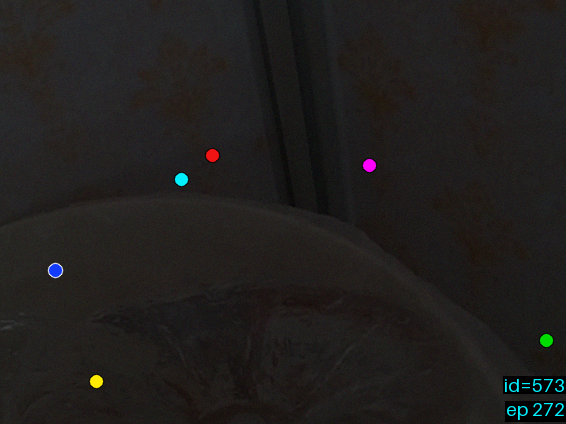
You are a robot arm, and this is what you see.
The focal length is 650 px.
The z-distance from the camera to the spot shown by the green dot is 0.329 m.
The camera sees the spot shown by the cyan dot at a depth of 0.390 m.
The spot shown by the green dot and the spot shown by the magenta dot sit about 0.136 m from each other.
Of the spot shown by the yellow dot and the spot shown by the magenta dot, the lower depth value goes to the spot shown by the yellow dot.
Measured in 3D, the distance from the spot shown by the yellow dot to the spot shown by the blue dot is 0.203 m.
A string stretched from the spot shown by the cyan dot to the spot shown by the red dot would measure 0.025 m.
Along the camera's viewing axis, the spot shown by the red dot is 0.394 m out.
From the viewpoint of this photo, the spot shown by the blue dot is 0.265 m away.
